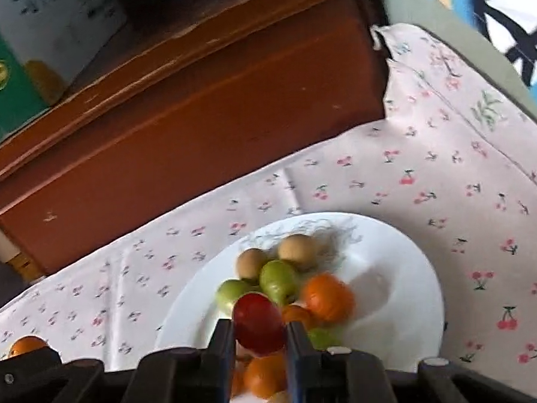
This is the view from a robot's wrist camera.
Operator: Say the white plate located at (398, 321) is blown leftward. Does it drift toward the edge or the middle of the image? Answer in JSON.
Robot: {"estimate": "the middle"}
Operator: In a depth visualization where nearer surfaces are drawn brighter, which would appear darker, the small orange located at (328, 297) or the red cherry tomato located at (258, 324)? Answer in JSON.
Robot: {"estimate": "the small orange"}
